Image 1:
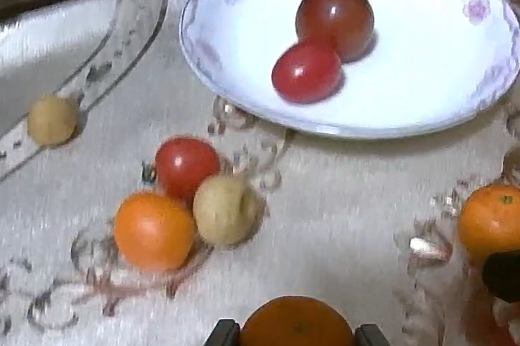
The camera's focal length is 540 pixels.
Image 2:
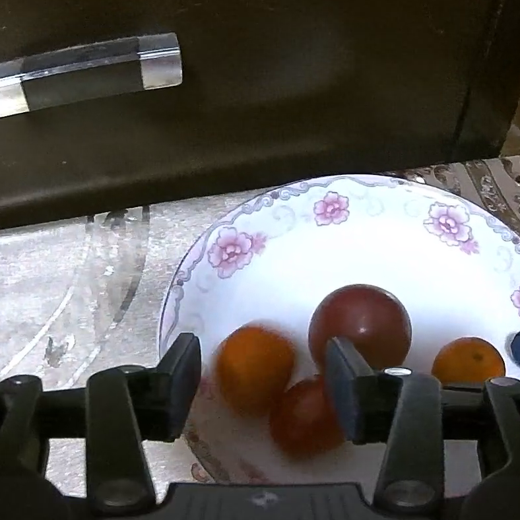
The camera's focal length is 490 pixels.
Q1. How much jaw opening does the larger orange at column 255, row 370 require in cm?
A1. about 2.9 cm

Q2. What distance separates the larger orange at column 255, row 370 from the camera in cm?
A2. about 17.8 cm

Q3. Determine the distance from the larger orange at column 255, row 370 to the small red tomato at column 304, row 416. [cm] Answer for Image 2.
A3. about 2.5 cm

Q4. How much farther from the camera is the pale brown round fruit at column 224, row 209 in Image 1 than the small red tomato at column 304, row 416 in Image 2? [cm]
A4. 4.2 cm

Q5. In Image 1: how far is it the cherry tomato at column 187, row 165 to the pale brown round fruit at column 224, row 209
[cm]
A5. about 2.8 cm

